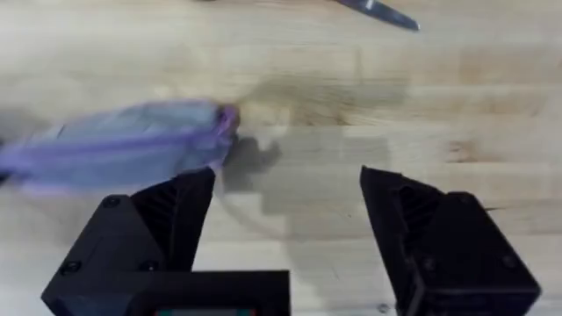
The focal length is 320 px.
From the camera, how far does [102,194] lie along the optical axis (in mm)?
360

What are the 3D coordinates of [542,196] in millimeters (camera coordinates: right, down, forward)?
(317, 53, 396)

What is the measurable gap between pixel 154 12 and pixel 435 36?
12.39 inches

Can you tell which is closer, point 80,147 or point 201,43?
point 80,147

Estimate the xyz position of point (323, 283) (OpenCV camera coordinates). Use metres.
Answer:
(0.047, 0.156, 0.386)

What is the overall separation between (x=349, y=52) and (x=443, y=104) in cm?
12.6

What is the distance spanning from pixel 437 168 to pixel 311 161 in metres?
0.152

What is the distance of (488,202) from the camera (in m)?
0.392

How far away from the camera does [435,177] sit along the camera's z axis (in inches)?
15.12

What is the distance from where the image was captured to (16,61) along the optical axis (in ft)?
1.127

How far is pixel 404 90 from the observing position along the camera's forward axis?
0.373m

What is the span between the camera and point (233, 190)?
1.212 feet

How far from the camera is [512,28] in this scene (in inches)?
14.72

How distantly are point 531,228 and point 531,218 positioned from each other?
13mm

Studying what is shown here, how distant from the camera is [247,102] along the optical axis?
1.188 ft

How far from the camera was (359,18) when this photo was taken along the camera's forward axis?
0.362 metres

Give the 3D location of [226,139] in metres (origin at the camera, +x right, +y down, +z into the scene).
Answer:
(-0.058, -0.014, 0.322)

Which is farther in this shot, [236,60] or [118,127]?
[236,60]

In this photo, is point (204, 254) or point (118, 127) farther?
point (204, 254)

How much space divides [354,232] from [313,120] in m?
0.142

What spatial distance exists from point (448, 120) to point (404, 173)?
0.081 meters

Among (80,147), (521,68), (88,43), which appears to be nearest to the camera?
(80,147)

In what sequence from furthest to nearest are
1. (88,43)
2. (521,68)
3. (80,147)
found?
(521,68) > (88,43) > (80,147)
